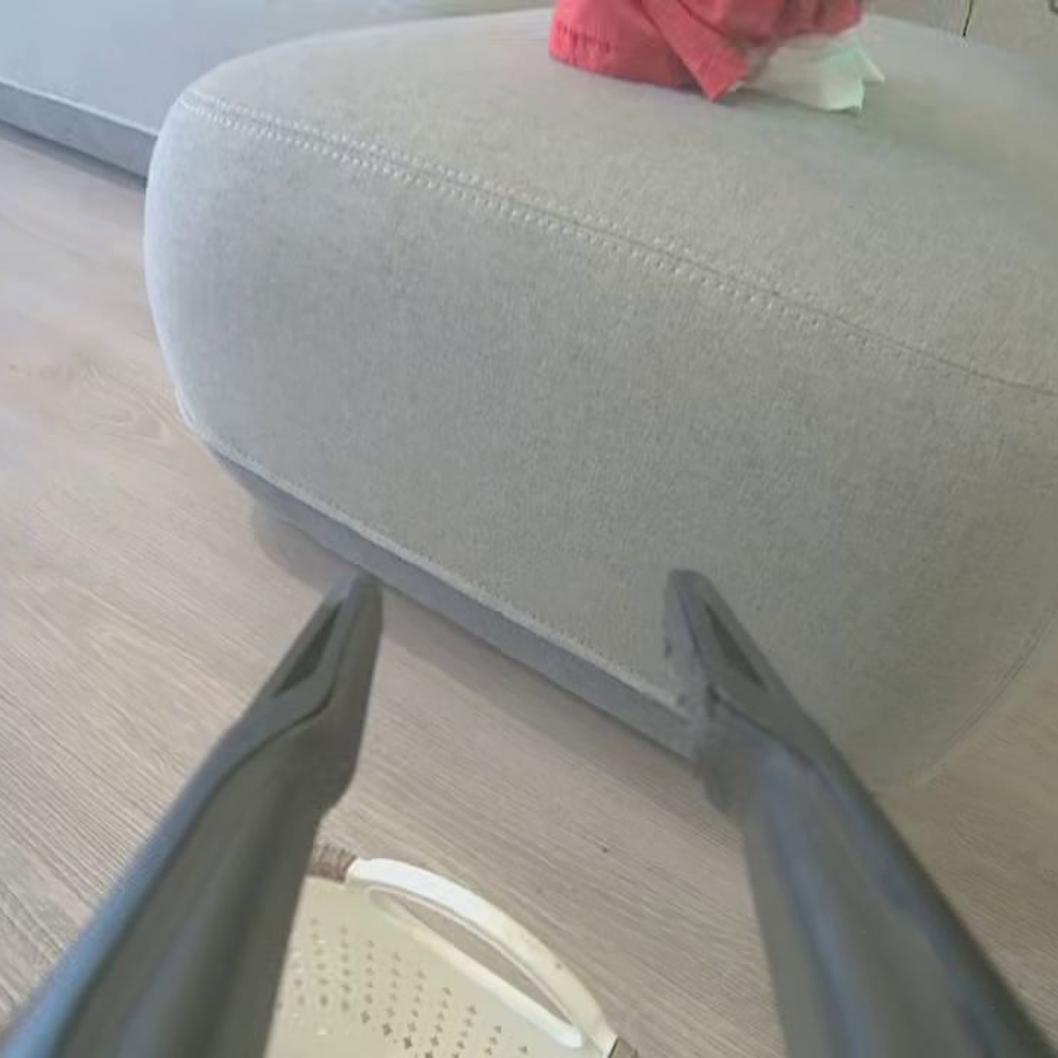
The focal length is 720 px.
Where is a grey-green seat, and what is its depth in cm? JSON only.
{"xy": [635, 340], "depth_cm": 29.9}
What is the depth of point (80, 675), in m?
0.49
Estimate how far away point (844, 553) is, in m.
0.29
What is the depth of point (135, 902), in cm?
6.2
